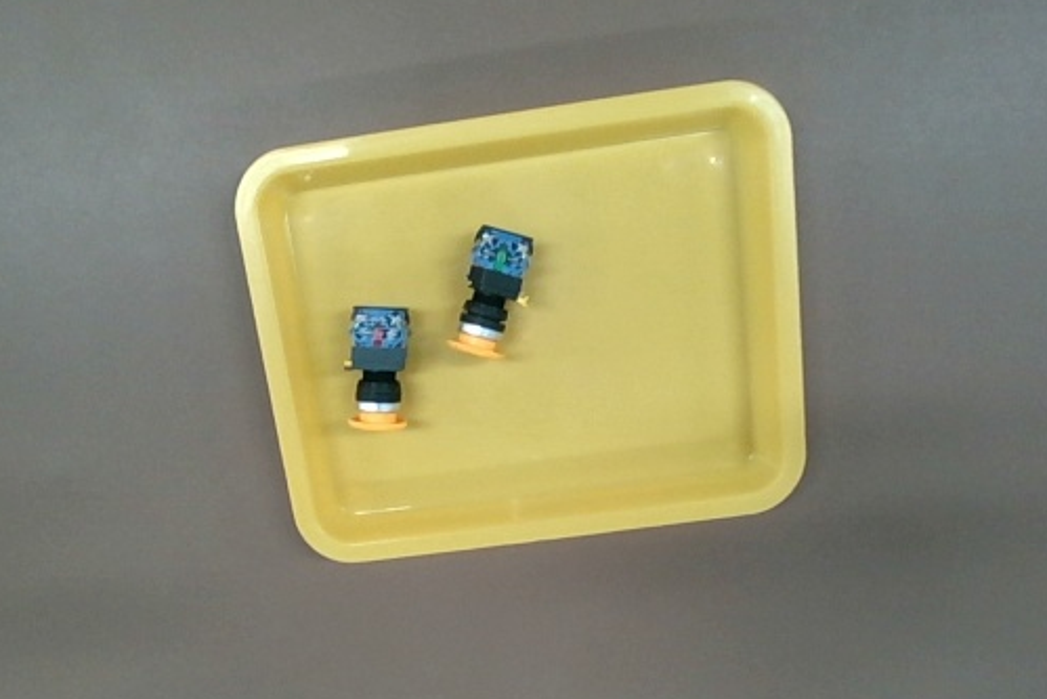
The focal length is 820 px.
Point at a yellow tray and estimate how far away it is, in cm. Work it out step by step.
Position in the image: (668, 357)
Edge pixels: (265, 365), (798, 289)
Apparent span = √((798 - 265)² + (365 - 289)²) = 538 px
Real span ≈ 33.5 cm
Distance from the camera = focal length × real span / apparent span = 820 × 33.5 / 538 = 51.1 cm
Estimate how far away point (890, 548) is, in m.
0.558
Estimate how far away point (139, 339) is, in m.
0.540
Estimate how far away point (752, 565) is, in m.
0.564
